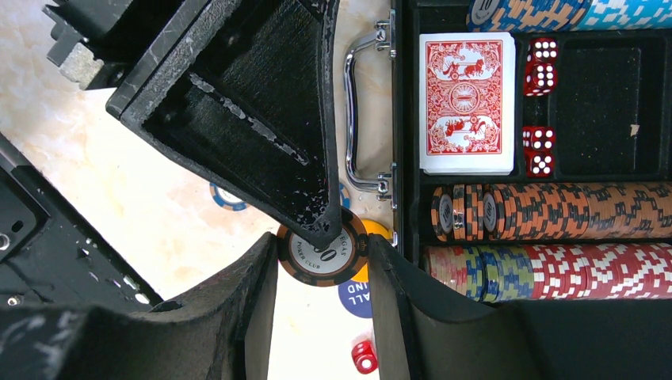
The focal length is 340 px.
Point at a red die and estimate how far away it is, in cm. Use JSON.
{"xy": [537, 134], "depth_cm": 23.6}
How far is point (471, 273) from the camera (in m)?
0.226
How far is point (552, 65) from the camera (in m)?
0.235
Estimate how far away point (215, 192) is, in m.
0.271
